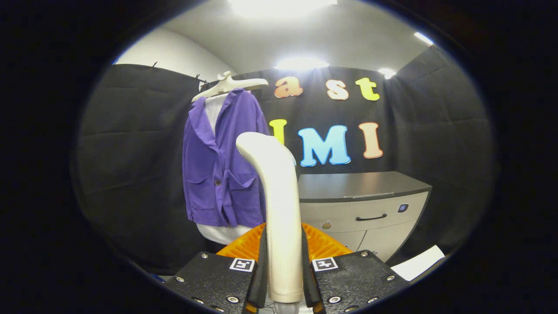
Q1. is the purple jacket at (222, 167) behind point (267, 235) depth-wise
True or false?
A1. True

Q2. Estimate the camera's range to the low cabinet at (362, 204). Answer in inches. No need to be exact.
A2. 15 inches

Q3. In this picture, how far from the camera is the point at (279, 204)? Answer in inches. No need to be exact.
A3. 4 inches

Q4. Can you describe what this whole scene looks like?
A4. A gripper holds a curved, cream-coloured object upright in front of a garment on a hanger. Behind it are dark curtains with large colourful letters on them, and a low cabinet with a grey top stands to the right. Bright lights shine from the ceiling.

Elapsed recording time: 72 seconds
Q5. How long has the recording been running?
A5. 72 seconds

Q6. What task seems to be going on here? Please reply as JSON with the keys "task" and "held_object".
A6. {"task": "possibly steaming or tending to a hanging garment", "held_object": "curved cream-coloured object, possibly a garment steamer"}

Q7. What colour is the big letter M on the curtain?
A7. Light blue

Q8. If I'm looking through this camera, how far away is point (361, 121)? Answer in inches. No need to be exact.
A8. 36 inches

